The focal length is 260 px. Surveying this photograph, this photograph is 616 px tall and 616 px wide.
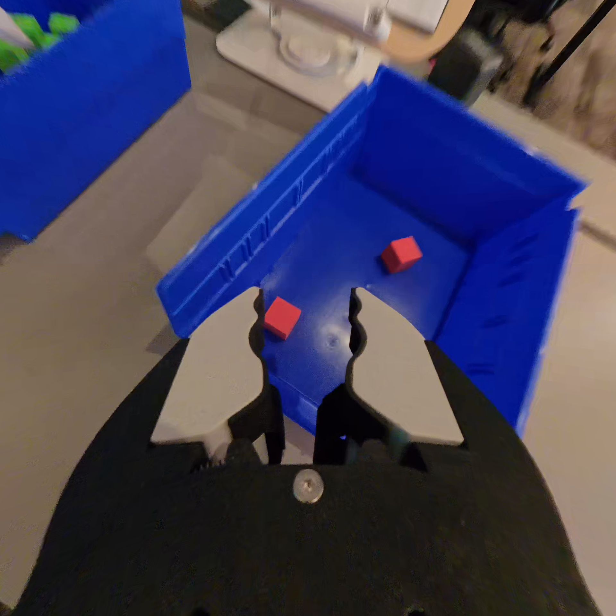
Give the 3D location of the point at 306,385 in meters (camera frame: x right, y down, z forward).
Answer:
(-0.001, 0.071, 0.235)

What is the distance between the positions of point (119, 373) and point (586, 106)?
2.985 m

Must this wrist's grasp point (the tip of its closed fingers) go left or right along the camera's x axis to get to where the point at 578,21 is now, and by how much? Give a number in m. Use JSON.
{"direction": "right", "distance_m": 2.271}

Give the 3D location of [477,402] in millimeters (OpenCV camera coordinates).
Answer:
(47, 26, 71)

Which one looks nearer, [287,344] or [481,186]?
[287,344]

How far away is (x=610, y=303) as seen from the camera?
319 millimetres

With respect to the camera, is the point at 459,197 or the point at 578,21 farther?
the point at 578,21

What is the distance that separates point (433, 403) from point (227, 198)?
0.289 m

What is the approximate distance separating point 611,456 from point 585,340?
4.65 inches

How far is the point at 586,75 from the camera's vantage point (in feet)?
6.316

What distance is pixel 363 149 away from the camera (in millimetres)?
300

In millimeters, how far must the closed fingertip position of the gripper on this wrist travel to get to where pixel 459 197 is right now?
246

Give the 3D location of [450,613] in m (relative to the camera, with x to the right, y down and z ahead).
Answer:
(0.020, 0.043, 0.037)

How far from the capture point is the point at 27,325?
0.217 metres

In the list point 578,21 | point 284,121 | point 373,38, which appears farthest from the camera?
point 578,21

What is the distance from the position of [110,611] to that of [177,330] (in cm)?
15.7

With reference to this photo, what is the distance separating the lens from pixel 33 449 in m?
0.191

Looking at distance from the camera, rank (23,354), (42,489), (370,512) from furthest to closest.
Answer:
1. (23,354)
2. (42,489)
3. (370,512)

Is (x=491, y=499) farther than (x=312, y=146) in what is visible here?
No

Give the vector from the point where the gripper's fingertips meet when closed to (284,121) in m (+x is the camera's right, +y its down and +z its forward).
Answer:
(-0.031, -0.234, 0.191)

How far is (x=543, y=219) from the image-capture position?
9.43 inches

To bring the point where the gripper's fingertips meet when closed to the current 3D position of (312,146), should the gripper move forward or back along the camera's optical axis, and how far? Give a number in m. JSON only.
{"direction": "forward", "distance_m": 0.056}

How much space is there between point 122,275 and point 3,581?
0.728ft

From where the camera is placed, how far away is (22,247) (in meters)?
0.237

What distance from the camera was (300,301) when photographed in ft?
0.852

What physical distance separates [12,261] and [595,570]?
575mm

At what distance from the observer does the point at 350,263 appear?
28.2 centimetres
